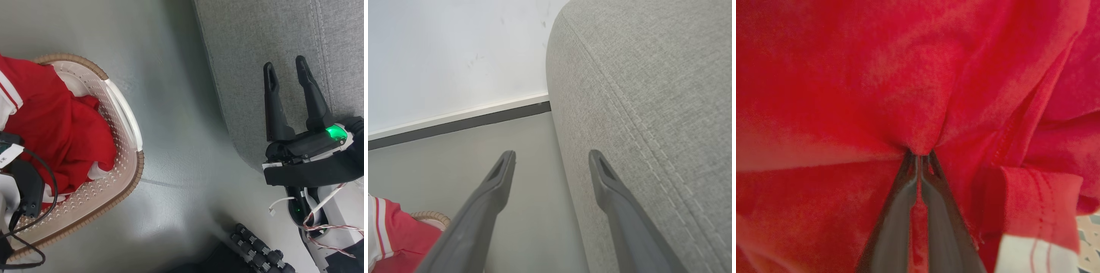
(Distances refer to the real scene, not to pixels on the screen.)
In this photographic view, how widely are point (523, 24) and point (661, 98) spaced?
413mm

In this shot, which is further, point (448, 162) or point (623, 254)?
point (448, 162)

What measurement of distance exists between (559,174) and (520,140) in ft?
0.555

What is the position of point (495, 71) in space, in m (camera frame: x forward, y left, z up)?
(0.493, 0.139, 0.165)

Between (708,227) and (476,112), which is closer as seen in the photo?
(708,227)

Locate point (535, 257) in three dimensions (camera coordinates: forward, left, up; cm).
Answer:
(33.6, 2.8, -23.2)

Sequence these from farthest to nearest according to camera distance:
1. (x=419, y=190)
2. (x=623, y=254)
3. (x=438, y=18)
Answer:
(x=419, y=190)
(x=438, y=18)
(x=623, y=254)

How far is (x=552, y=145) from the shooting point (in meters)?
0.513

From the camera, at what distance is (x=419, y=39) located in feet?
1.388

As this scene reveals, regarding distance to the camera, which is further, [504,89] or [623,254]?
[504,89]

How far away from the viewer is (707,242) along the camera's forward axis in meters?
0.060

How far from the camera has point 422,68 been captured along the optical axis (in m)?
0.470

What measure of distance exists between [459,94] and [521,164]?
26.3cm

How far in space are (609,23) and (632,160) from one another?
0.428 feet

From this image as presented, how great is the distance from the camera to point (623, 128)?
0.354 feet

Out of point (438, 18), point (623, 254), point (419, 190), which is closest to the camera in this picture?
point (623, 254)

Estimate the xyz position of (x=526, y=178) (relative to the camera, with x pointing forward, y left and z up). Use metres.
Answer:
(0.460, 0.060, -0.105)

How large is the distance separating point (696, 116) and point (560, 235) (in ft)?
1.135

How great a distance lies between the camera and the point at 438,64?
46.7 centimetres

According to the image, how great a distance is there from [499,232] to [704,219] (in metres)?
0.400

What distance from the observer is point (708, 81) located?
8.8 cm

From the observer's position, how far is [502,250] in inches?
14.00

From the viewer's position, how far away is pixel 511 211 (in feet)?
1.340
